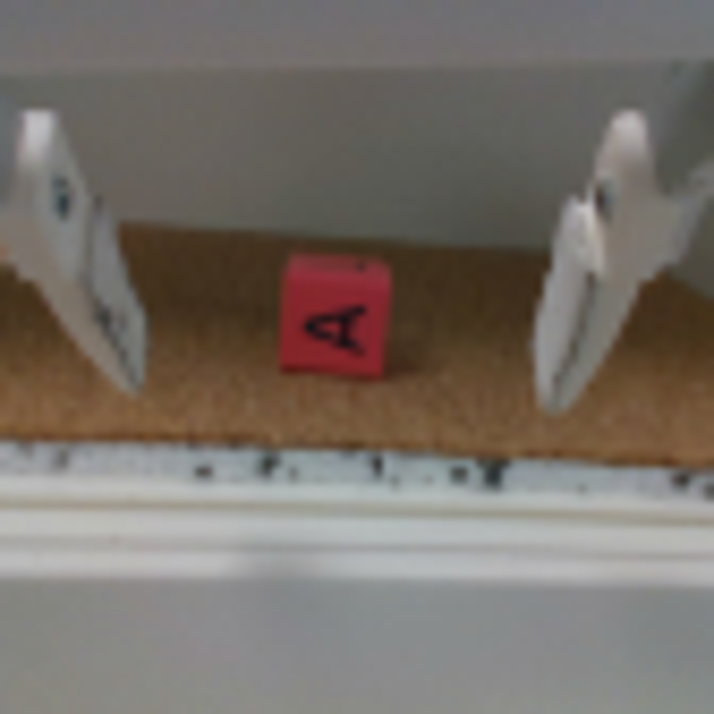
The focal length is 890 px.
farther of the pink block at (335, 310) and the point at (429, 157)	the point at (429, 157)
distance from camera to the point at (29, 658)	7.1 inches
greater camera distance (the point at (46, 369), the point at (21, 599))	the point at (46, 369)
